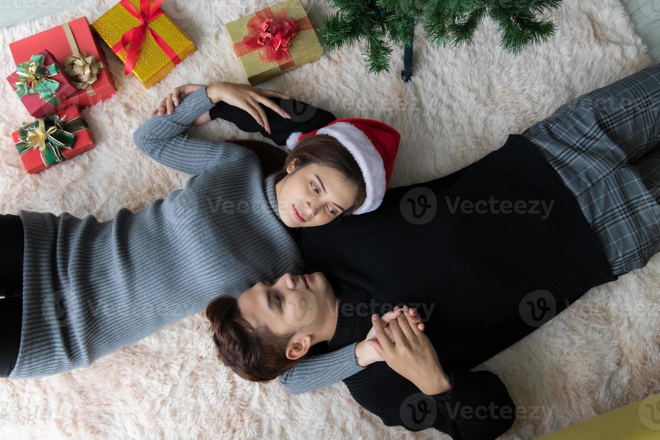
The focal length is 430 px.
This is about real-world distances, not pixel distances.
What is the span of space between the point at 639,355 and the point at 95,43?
185cm

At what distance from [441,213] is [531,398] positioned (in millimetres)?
600

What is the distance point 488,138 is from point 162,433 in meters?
1.32

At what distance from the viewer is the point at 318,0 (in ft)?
4.61

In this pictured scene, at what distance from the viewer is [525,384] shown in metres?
1.23

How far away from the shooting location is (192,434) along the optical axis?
1.25 m

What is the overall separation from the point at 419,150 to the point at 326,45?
1.45 feet

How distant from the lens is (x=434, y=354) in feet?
3.38

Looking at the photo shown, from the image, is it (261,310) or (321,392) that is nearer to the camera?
(261,310)

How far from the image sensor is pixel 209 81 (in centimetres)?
139

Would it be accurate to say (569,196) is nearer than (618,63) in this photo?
Yes

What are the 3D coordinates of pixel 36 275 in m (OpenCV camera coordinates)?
(-0.71, 0.13, 1.04)

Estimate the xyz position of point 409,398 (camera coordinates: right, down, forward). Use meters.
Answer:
(0.20, 0.46, 1.10)

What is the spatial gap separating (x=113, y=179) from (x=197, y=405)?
73 cm

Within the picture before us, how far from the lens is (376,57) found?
3.20 feet

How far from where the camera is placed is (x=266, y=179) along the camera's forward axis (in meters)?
1.22

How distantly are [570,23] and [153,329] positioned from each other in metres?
1.57

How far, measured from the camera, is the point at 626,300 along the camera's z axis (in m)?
1.25

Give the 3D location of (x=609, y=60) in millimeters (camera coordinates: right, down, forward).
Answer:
(880, -501, 1353)

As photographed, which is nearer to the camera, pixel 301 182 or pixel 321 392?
pixel 301 182

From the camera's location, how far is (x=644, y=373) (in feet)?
3.99
